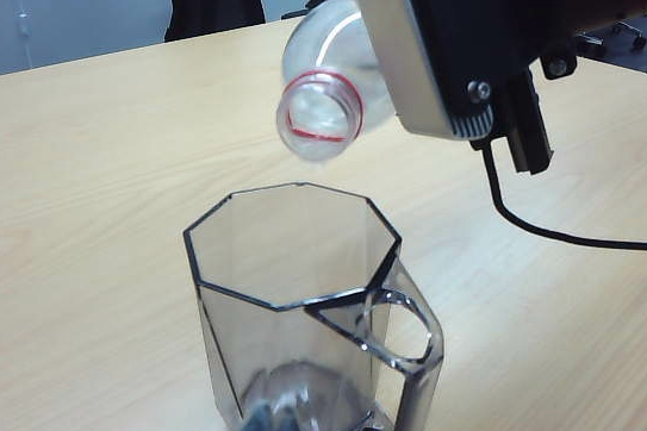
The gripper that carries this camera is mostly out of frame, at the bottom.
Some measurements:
| claw tip to the mug at [294, 316] distance | 3.1in |
